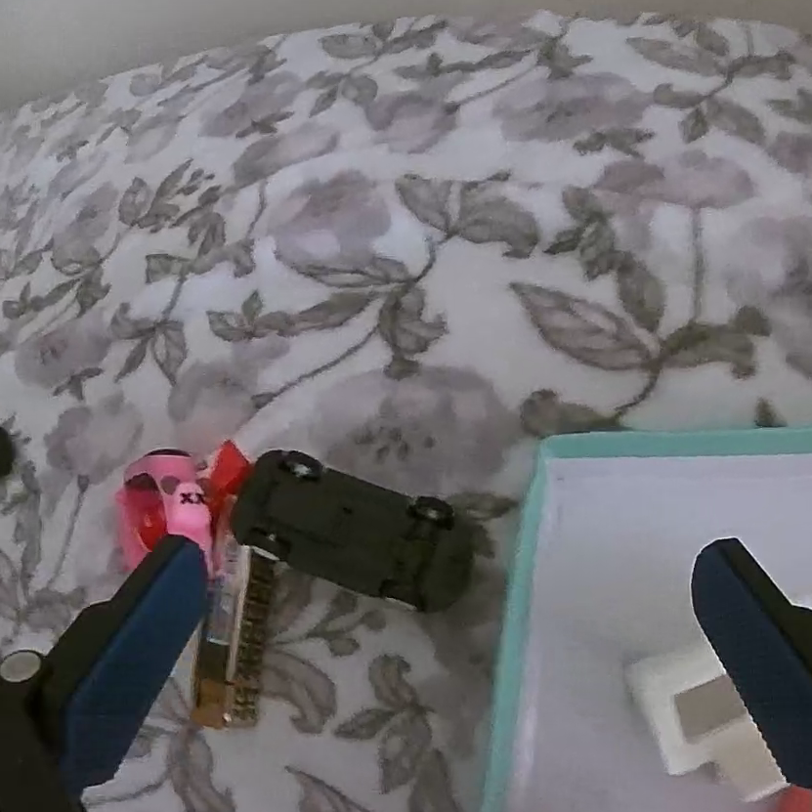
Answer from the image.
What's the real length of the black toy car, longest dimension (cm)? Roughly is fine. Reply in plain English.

8 centimetres, roughly.

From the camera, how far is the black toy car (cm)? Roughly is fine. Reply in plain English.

18 centimetres from the camera.

